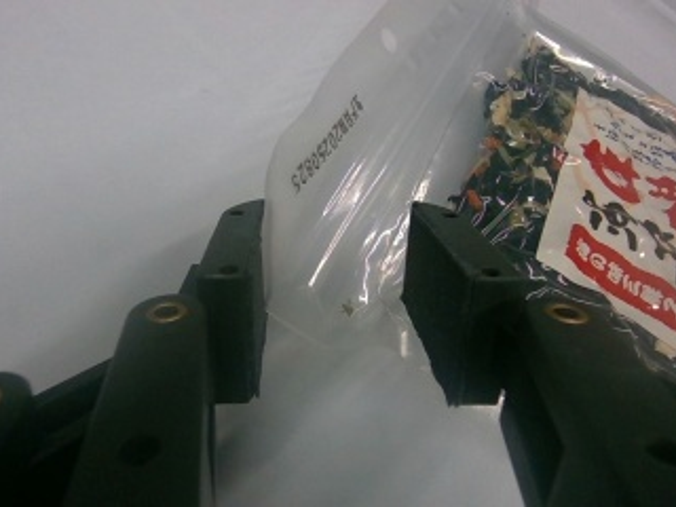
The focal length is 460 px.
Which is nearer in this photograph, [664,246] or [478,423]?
[478,423]

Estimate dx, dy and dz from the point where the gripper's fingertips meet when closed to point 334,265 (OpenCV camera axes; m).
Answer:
(0.001, 0.007, 0.001)

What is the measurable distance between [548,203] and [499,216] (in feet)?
0.058

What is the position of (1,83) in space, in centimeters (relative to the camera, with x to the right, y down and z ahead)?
(-8.7, -4.4, 11.2)

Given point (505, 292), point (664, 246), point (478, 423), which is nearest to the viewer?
point (505, 292)

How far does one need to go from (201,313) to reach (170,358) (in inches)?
0.41

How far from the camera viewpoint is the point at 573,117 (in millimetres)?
166

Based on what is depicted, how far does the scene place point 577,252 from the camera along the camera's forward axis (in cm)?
12.8

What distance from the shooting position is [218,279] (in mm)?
73

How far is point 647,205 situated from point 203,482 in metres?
0.158

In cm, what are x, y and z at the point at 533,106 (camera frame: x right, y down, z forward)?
(6.7, -5.1, 16.3)

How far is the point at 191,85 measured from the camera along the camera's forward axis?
13.5 cm

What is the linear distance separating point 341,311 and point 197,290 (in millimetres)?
38

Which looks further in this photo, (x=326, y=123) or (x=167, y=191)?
(x=326, y=123)

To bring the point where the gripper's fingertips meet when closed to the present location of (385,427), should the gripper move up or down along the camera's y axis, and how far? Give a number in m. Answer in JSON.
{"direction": "down", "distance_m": 0.044}

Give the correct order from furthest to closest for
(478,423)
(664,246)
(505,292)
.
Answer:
(664,246) → (478,423) → (505,292)

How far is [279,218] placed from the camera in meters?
0.112

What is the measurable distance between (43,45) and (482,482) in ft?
0.527

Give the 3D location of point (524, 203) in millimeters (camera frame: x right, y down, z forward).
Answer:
(52, -14, 132)

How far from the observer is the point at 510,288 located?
0.077 m

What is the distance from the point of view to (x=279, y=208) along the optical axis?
114 mm

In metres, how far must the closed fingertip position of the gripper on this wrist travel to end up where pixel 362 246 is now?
0.012

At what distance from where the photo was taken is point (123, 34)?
13.6 cm

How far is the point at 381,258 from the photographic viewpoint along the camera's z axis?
11.4 cm

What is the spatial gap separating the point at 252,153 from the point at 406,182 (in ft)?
0.151

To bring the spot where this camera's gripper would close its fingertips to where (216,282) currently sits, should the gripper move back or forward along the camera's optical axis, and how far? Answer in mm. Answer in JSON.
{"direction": "back", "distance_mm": 35}

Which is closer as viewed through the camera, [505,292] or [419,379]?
[505,292]
